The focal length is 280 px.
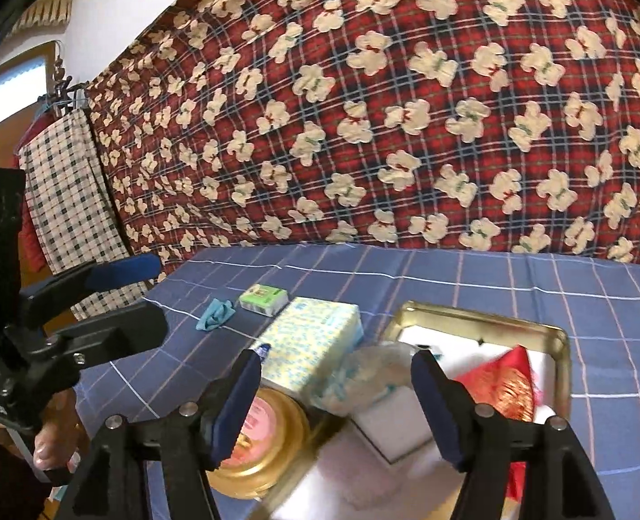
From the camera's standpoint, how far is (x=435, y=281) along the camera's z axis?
0.40 metres

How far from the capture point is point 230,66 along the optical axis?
0.45 m

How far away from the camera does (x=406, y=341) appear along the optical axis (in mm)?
296

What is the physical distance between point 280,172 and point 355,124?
18.2 centimetres

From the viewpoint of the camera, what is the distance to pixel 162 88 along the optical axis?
54.6cm

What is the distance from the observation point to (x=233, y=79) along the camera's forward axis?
0.45 m

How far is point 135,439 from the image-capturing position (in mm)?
58

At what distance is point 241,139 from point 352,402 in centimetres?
51.7

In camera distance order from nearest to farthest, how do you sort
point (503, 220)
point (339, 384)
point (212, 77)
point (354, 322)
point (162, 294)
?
1. point (339, 384)
2. point (354, 322)
3. point (503, 220)
4. point (212, 77)
5. point (162, 294)

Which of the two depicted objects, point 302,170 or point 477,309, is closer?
point 477,309

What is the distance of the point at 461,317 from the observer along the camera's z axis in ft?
0.87

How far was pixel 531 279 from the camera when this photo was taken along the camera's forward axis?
336mm

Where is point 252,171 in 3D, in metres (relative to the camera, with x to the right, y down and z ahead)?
(-0.143, -0.187, 0.549)

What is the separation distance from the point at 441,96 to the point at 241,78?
0.37 meters

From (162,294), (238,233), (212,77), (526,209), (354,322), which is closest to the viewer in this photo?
(354,322)

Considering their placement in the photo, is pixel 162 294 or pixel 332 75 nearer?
pixel 332 75

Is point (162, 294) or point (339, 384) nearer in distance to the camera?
point (339, 384)

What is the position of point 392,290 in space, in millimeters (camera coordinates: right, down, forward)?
(110, 45, 409)

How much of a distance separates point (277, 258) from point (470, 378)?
49.1 centimetres

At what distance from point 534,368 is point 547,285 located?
0.590 feet

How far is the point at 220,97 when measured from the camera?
18.95 inches

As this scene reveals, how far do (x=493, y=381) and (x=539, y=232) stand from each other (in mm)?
368

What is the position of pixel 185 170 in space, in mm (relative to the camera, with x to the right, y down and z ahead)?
(-352, -238, 635)
